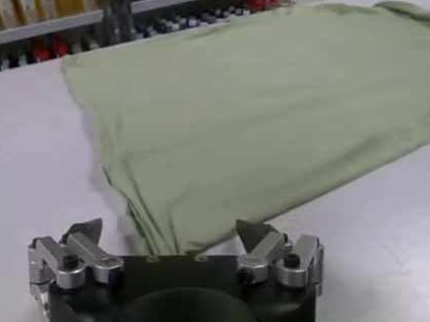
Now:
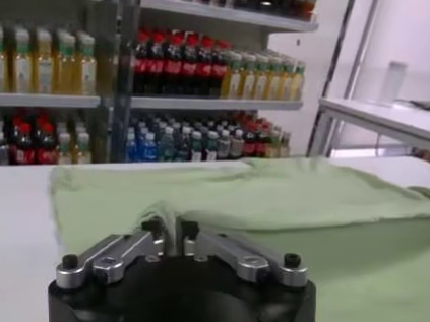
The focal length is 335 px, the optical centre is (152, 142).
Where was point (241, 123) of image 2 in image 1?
[248, 3]
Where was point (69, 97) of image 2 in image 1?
[75, 16]
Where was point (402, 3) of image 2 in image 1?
out of view
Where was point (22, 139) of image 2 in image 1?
hidden
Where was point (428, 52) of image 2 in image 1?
out of view
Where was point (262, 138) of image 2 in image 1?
hidden
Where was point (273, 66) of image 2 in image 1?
out of view
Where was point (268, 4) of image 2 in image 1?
out of view
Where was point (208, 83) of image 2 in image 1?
out of view
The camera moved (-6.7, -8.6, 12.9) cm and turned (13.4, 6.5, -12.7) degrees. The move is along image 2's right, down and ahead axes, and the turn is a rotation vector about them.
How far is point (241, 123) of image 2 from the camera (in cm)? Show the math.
In image 1: (248, 3)
Lens distortion: small
Corrected for the turn = (248, 3) rotated by (-13.4, -6.5, 12.7) degrees = (221, 108)
Parallax in x = 221 − 241 = -20 px
Pixels from centre = 221 − 152 = 69 px
Depth = (focal length × move right − pixels from centre × move ahead) ÷ parallax = (335 × (-6.7) − 69 × 12.9) ÷ (-20) = (-2244.5 − 890.1) ÷ (-20) = -3134.6 ÷ (-20) = 156.7 cm
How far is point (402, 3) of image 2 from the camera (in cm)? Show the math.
In image 1: out of view, so can't triangulate
Depth by eye ≈ 246.0 cm
